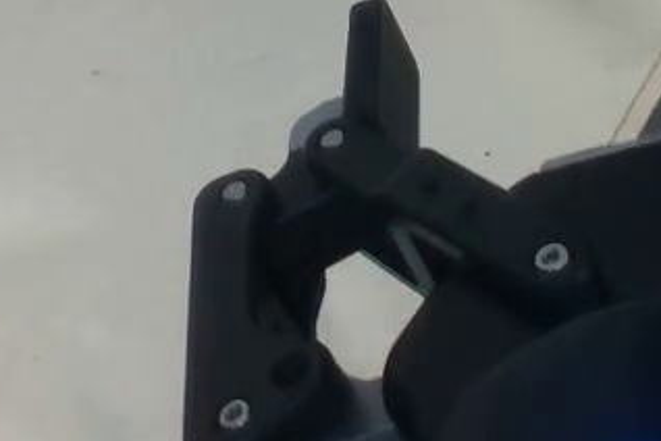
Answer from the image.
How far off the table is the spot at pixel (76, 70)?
0.000 meters
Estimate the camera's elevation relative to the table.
0.474 meters
